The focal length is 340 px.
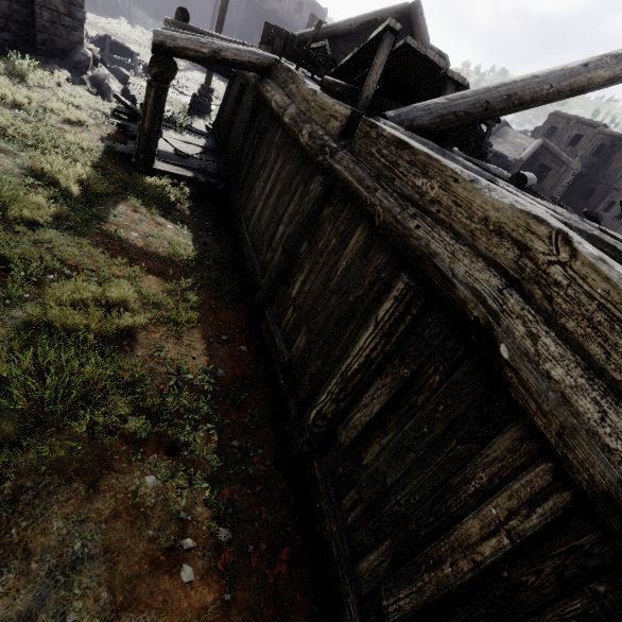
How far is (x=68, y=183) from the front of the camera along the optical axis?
18.9 feet

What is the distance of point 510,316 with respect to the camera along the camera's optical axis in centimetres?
203

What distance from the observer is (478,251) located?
2.36 metres

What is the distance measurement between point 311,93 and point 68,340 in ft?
15.9

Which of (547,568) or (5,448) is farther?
(5,448)

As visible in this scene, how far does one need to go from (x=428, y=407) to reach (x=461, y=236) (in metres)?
1.28

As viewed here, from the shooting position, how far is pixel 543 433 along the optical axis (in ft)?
5.81

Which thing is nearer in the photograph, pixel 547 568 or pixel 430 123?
pixel 547 568

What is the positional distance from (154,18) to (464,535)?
197 feet

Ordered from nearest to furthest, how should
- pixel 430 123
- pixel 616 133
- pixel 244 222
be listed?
pixel 430 123
pixel 244 222
pixel 616 133

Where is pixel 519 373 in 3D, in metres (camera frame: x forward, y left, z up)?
(1.91, -1.18, -0.35)

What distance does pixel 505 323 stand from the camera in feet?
6.67

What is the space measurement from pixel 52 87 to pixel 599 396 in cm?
1323

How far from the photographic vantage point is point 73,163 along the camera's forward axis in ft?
20.4

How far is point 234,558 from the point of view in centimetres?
303

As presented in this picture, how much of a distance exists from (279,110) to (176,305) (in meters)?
4.10

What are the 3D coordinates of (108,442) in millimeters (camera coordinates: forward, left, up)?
(3178, 1859, -1201)

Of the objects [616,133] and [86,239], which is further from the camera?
[616,133]

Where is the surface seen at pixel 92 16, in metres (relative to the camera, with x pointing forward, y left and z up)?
(25.33, 16.45, 22.26)

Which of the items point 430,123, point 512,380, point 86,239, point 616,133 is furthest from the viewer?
point 616,133

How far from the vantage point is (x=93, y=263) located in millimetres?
4854

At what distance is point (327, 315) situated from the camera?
3.91 m

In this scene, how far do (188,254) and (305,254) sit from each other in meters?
2.74
